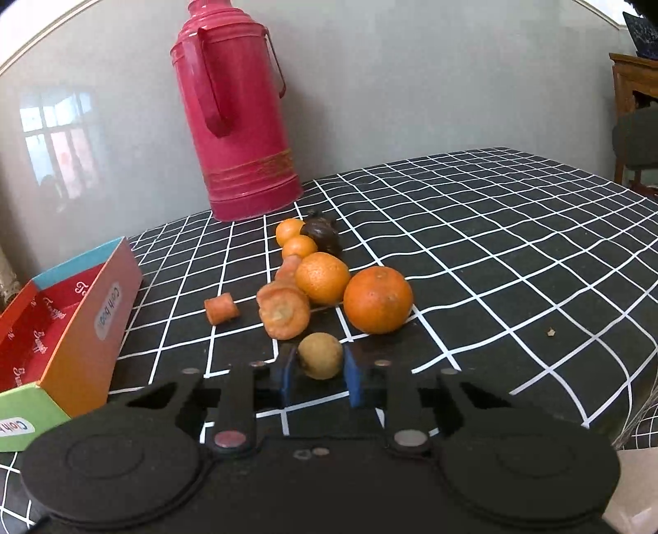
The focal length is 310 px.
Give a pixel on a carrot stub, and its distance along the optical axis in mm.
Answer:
[221, 308], 214 mm

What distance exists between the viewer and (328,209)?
386 mm

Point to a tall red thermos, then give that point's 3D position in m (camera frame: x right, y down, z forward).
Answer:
(236, 111), at (-0.112, -0.218, 0.344)

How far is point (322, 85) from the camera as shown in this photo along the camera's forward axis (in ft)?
1.547

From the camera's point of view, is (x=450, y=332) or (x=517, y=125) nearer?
(x=450, y=332)

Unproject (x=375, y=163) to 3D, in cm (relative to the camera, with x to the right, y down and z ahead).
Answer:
(10.2, -22.5, 55.8)

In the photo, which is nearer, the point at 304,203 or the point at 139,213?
the point at 304,203

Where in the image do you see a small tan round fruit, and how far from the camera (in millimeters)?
(319,355), 143 millimeters

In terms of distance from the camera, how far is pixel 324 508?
42 mm

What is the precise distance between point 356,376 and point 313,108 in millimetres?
514

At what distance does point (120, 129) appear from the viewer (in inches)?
16.71

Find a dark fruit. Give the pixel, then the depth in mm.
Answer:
(321, 234), 261 mm

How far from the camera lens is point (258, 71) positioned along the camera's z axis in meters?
0.339

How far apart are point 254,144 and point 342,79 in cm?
24.1

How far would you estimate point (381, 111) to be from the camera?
512 mm

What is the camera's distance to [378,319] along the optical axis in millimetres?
167

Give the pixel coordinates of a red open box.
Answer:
[61,325]

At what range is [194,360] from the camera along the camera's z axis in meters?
0.190

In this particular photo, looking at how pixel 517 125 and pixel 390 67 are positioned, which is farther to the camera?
pixel 517 125

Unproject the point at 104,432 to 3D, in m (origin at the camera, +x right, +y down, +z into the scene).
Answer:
(-0.051, 0.036, 0.052)

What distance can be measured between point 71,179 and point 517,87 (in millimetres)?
1006

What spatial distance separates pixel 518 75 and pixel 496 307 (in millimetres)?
704
